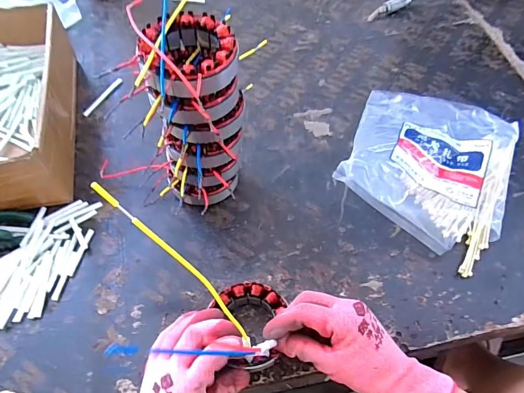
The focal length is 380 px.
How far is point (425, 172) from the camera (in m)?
0.44
